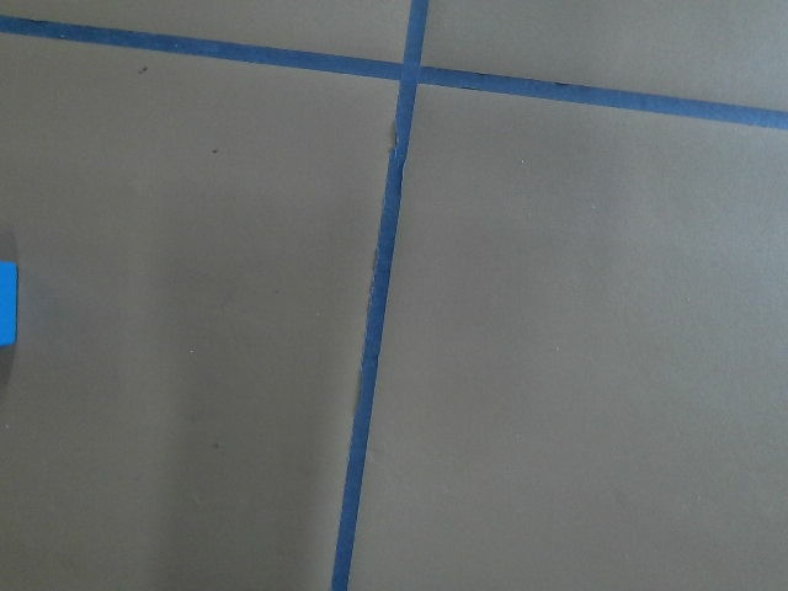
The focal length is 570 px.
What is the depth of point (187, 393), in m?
0.350
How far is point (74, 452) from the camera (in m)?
0.353
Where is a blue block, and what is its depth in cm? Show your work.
Pixel: (9, 273)
Opposite edges: (8, 262), (8, 344)
Size in the image = 344 - 262 = 82 px
True size ≈ 5.0 cm
Distance = focal length · true size / size in the image = 570 · 5.0 / 82 = 34.8 cm
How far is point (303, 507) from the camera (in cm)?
35.1
